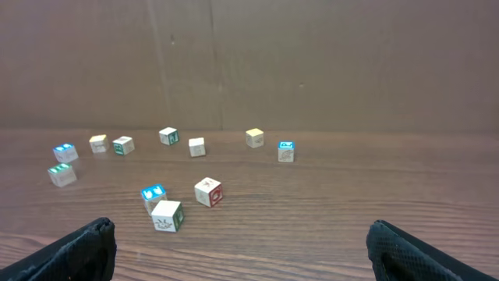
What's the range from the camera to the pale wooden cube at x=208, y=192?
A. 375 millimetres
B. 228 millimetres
A
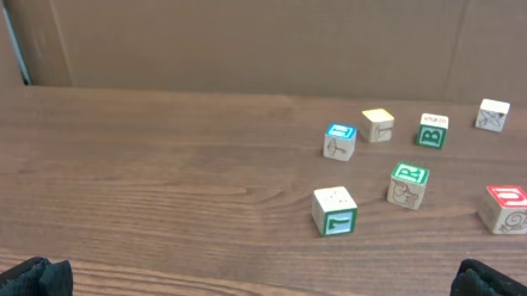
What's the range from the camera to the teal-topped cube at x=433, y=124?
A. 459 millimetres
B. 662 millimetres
A
